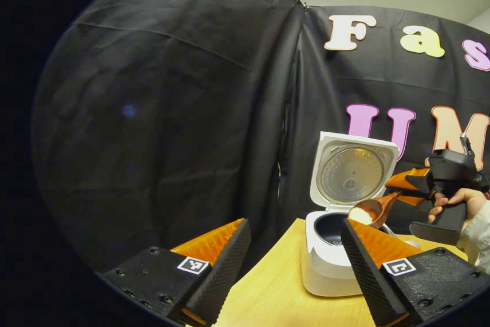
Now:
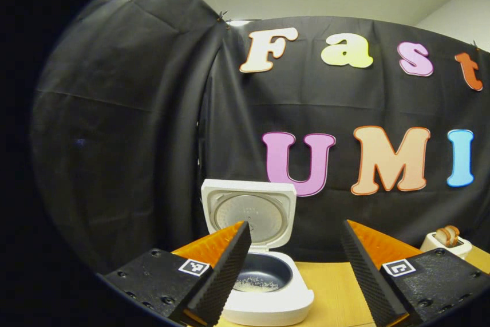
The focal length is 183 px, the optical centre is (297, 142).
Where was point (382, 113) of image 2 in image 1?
[453, 97]
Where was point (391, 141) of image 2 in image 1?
[460, 122]
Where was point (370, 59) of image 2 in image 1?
[442, 51]
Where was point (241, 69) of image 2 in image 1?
[326, 46]
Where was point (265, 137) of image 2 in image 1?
[350, 108]
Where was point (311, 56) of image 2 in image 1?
[391, 42]
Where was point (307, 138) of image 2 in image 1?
[390, 112]
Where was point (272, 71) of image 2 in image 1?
[356, 51]
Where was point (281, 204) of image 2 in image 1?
[386, 160]
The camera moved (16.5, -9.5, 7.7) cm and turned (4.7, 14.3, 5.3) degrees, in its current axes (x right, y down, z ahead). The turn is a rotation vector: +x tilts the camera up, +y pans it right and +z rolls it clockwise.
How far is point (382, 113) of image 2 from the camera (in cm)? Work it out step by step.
Match in image 1: (453, 97)
Lens distortion: too large to triangulate
Depth ≈ 64.6 cm
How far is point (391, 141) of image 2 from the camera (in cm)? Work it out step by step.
Match in image 1: (460, 122)
Lens distortion: too large to triangulate
Depth ≈ 63.1 cm
